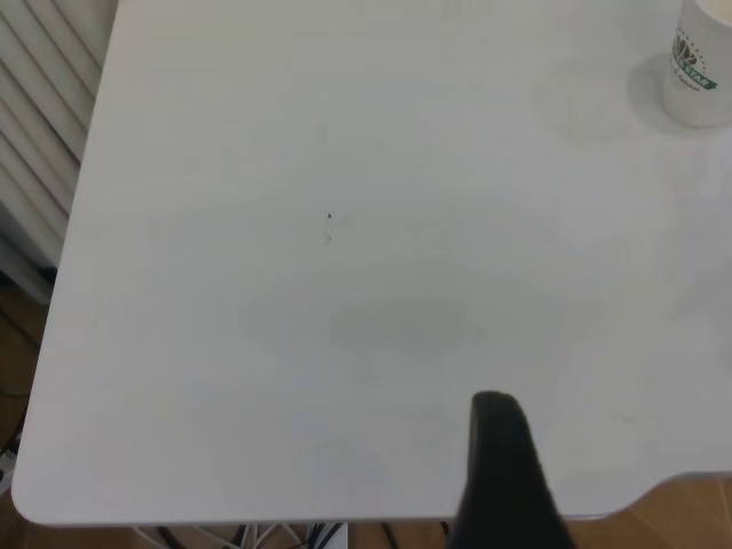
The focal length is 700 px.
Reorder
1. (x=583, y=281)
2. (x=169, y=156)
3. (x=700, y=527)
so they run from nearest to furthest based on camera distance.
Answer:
(x=583, y=281), (x=169, y=156), (x=700, y=527)

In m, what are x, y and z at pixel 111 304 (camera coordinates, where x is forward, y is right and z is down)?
(0.527, -0.196, 0.016)

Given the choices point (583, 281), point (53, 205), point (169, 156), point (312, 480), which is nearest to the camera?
point (312, 480)

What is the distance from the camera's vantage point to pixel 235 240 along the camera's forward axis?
546 mm

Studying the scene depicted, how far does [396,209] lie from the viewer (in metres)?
0.550

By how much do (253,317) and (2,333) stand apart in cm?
114.9

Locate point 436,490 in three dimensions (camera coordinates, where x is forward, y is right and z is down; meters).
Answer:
(0.454, 0.040, 0.134)

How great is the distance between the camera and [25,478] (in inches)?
18.56

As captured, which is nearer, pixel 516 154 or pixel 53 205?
pixel 516 154

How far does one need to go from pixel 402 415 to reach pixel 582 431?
11.9 cm

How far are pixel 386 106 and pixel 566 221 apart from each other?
18.1 centimetres

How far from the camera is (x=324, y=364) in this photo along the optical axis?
49.7 centimetres

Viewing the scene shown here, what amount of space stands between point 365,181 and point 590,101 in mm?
200

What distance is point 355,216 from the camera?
0.550m

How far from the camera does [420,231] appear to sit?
0.540 metres

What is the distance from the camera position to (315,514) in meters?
0.450

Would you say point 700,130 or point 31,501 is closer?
point 31,501

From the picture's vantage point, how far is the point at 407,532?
127.1 cm

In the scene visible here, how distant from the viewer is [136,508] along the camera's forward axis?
458mm

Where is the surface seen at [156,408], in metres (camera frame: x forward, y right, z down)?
(0.489, -0.151, 0.088)

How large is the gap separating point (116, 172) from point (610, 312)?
0.405 metres

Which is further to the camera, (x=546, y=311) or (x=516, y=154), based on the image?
(x=516, y=154)

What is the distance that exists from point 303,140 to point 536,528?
20.85 inches
